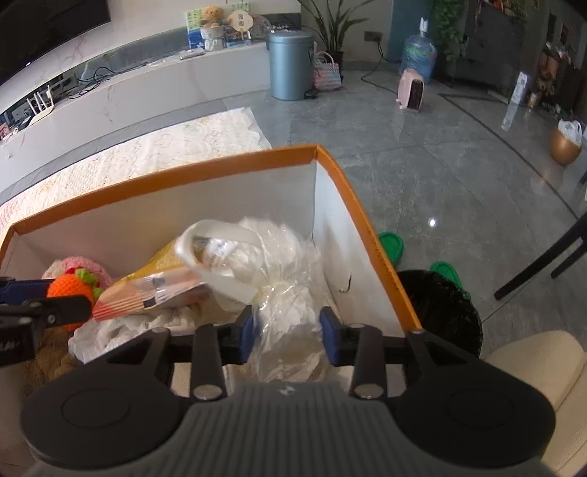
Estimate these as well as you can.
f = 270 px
Let me know the depth of pixel (107, 96). Use cm.
109.7 centimetres
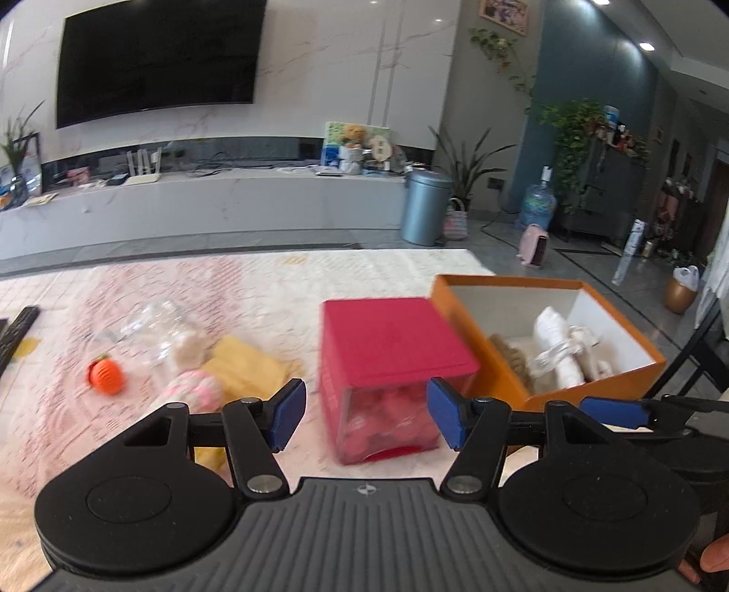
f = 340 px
Let me know the depth of pixel (375, 347). Use cm.
27.7 centimetres
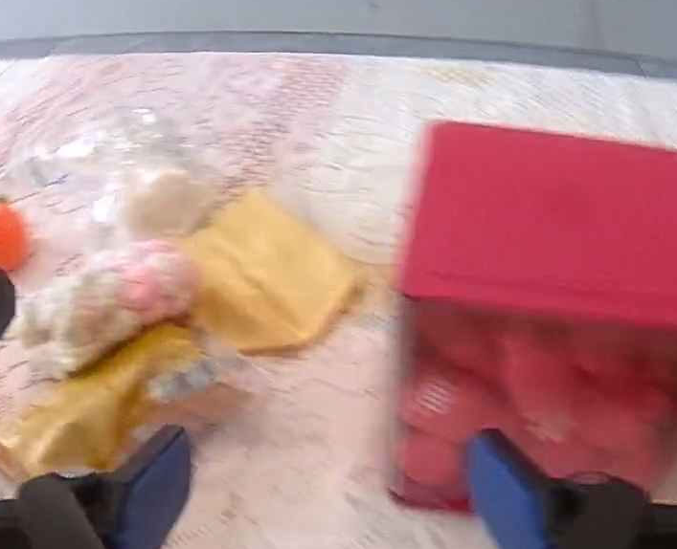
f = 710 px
Let me know the depth of pixel (620, 252). Use cm.
22.7 centimetres
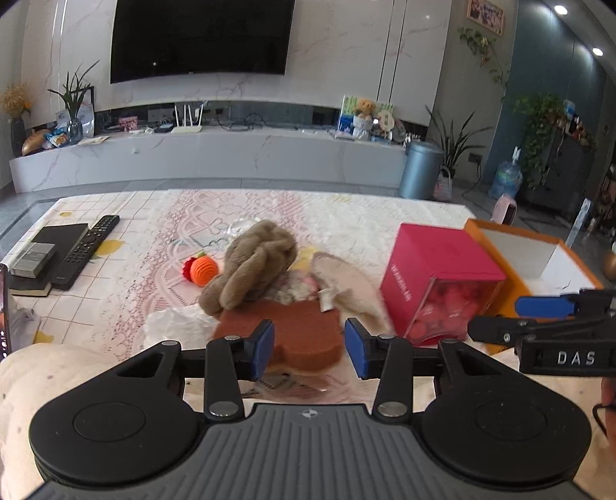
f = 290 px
Let me know the depth of pixel (268, 217). Use cm.
54.5 centimetres
